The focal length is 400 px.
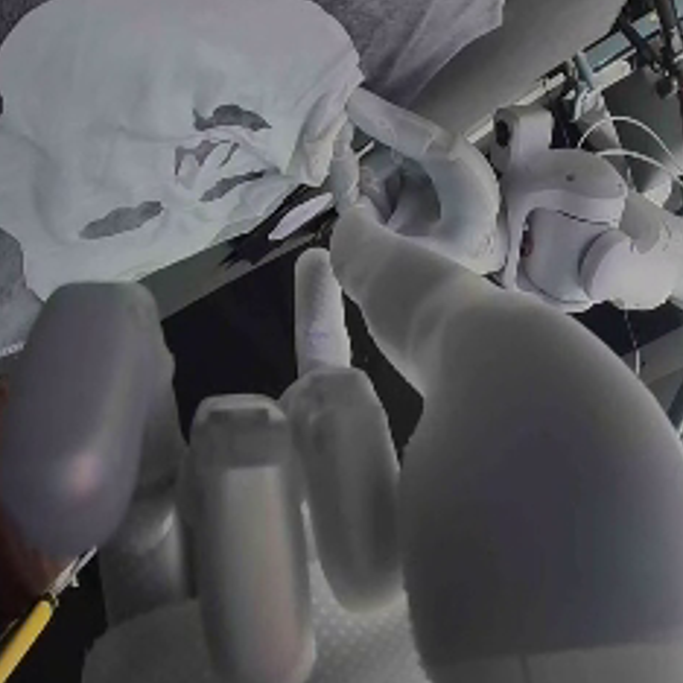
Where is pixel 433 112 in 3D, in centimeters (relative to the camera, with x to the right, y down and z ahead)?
(10.4, -22.0, 43.0)

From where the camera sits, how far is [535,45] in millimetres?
371

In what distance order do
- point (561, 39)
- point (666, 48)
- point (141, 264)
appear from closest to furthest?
1. point (141, 264)
2. point (561, 39)
3. point (666, 48)

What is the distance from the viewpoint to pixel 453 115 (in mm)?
494

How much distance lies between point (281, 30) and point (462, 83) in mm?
303

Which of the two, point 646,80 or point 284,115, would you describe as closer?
point 284,115

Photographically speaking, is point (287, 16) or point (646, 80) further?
point (646, 80)

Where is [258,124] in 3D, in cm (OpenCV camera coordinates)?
(-5.0, -10.0, 21.4)

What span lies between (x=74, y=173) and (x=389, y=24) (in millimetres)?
173

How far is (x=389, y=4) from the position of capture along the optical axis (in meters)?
0.178

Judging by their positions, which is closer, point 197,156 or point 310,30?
point 310,30

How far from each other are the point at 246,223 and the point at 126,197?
189mm

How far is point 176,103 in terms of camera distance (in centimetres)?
15.1

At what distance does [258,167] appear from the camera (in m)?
0.275

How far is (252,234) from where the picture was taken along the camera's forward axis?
0.440 m

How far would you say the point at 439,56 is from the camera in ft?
0.902

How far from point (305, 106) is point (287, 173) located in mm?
67

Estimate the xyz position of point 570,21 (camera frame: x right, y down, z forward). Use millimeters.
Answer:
(249, -300, 343)

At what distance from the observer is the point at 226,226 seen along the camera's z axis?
33.5 cm

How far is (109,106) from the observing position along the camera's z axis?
12.3 centimetres

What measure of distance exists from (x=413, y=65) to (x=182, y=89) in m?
0.189

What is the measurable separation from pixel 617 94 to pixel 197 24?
1.366 m

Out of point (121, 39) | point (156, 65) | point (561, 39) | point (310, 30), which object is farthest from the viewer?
point (561, 39)
